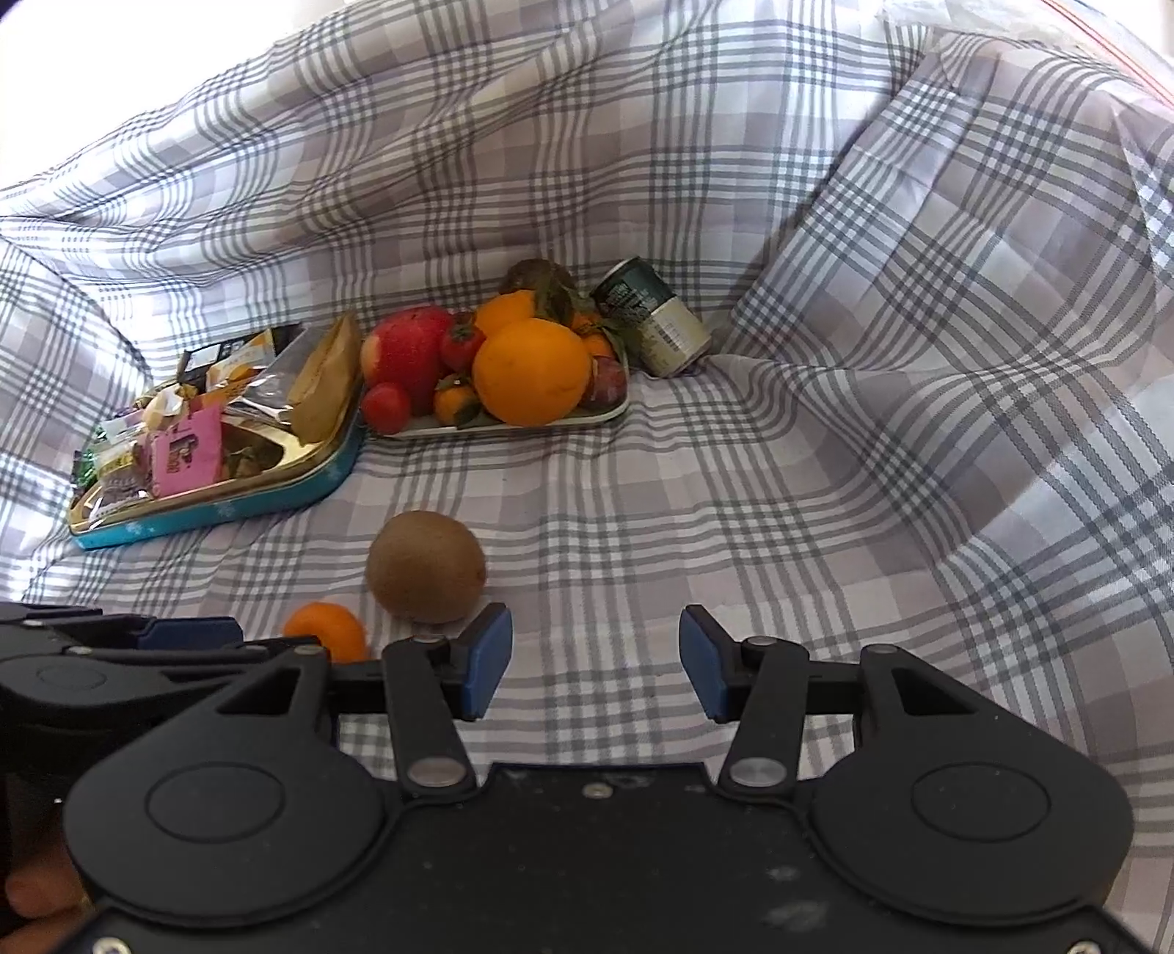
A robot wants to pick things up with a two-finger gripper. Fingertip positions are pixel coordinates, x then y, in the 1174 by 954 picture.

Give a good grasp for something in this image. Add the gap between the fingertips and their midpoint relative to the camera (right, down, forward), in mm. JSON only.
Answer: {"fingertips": [[351, 620], [501, 536]], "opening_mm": 89, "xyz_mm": [-87, 48, 260]}

